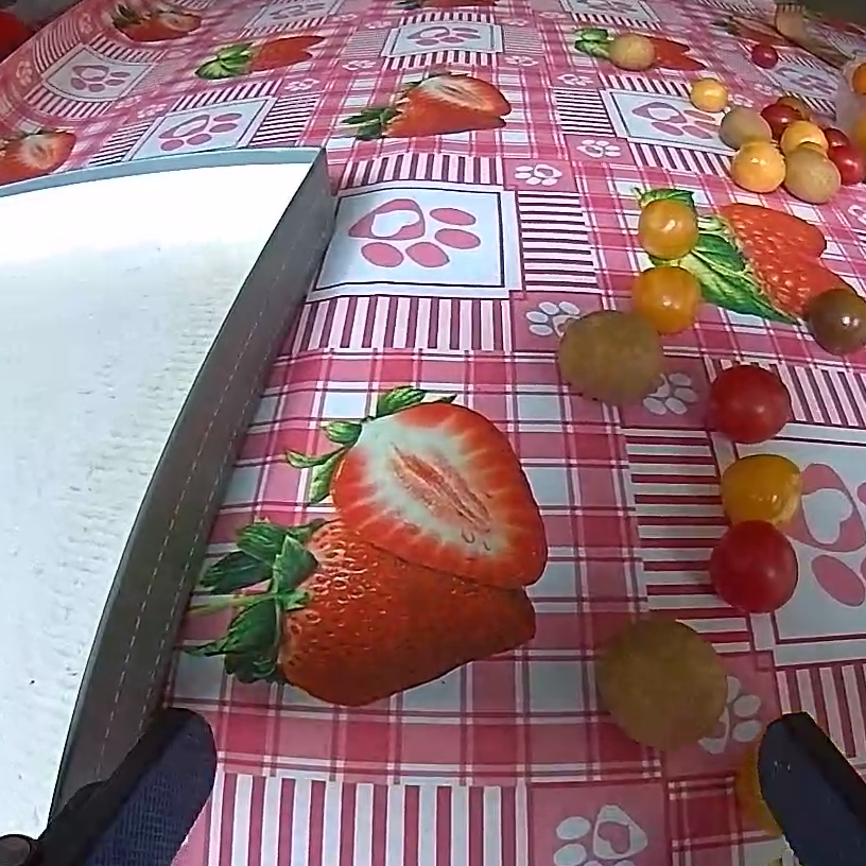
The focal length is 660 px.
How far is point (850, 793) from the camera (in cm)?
7.6
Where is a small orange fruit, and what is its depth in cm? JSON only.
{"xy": [756, 167], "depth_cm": 23.1}
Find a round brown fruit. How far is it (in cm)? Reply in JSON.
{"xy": [609, 353], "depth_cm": 16.3}
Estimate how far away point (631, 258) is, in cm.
21.5
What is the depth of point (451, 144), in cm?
25.5
